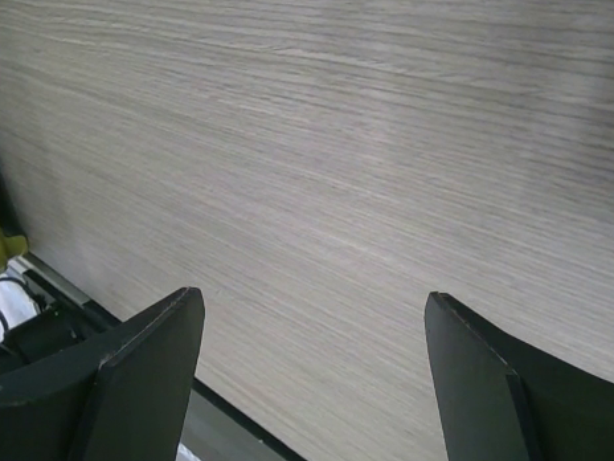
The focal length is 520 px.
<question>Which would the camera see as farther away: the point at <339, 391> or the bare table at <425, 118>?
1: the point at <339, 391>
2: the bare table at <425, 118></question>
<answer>1</answer>
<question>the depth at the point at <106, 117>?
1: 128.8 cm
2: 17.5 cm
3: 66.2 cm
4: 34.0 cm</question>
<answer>4</answer>
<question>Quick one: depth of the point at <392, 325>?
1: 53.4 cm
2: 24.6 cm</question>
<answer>2</answer>
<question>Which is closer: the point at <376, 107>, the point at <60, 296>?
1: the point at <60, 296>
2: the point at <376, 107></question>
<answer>2</answer>
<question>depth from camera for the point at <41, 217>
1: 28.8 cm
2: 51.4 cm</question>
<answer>2</answer>
